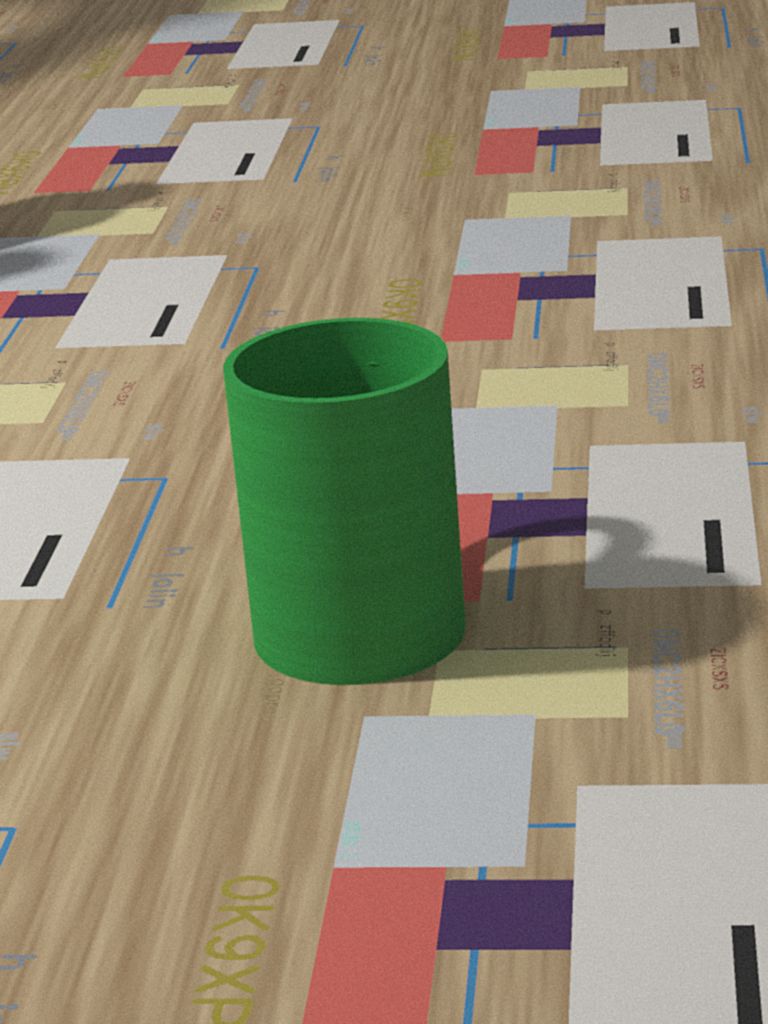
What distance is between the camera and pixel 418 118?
47.62 inches

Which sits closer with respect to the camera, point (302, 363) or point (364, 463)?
point (364, 463)

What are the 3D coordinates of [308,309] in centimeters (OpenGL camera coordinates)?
(-3.2, 8.6, -95.5)

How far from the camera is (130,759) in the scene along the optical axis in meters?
0.636

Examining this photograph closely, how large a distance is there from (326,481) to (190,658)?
8.5 centimetres

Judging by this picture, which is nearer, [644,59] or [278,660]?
[278,660]

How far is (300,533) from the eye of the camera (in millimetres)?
646

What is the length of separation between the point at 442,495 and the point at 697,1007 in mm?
190

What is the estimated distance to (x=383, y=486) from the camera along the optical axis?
0.639 metres

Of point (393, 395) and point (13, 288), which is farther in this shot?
point (13, 288)

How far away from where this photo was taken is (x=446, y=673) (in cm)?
66.7

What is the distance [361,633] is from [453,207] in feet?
1.474

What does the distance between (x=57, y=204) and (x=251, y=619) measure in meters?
0.486

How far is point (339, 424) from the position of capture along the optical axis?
0.628 meters

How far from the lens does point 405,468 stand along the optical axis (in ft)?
2.100

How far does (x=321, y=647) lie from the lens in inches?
26.01

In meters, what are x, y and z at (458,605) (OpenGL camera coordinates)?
(0.023, -0.028, -0.678)
